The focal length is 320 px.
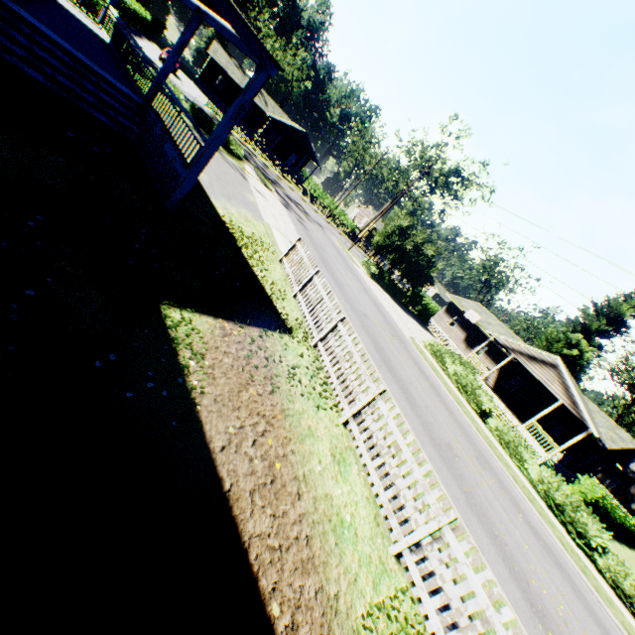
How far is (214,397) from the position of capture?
15.9ft

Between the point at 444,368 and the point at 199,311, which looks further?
the point at 444,368

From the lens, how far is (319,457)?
564 cm

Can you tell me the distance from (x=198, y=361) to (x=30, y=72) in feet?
28.9

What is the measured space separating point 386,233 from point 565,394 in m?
20.5

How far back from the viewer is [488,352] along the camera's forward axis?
3438 cm

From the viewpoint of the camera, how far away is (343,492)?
5.44m

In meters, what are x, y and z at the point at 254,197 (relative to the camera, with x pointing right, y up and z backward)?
(-3.65, 6.92, -18.38)

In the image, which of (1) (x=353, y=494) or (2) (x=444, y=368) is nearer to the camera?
(1) (x=353, y=494)

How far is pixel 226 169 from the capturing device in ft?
60.6

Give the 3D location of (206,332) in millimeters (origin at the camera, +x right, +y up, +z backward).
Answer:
(-2036, -283, -5844)

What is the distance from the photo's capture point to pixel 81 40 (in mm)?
10852

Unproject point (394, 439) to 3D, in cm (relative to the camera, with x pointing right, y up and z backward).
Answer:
(148, -234, -610)

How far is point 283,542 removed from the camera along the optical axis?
3926 mm

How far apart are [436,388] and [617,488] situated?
6320cm

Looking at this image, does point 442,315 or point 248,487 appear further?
point 442,315

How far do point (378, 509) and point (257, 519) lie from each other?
280cm

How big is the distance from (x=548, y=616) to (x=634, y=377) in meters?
59.3

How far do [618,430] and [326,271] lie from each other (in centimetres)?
3050

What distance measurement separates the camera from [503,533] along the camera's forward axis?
940 centimetres

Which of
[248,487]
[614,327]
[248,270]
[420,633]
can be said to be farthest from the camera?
[614,327]

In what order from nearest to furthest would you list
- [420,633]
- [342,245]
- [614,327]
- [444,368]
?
[420,633], [444,368], [342,245], [614,327]

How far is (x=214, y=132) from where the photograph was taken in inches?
307
